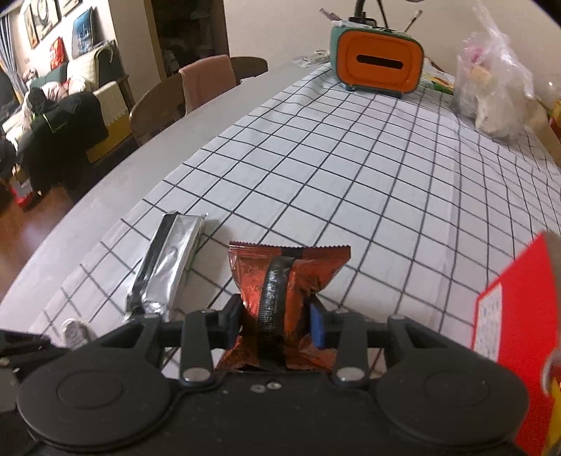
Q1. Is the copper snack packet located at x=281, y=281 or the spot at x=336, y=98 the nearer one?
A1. copper snack packet located at x=281, y=281

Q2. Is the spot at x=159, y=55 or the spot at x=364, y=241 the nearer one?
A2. spot at x=364, y=241

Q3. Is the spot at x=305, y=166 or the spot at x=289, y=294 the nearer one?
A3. spot at x=289, y=294

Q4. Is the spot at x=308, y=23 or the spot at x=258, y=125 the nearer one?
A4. spot at x=258, y=125

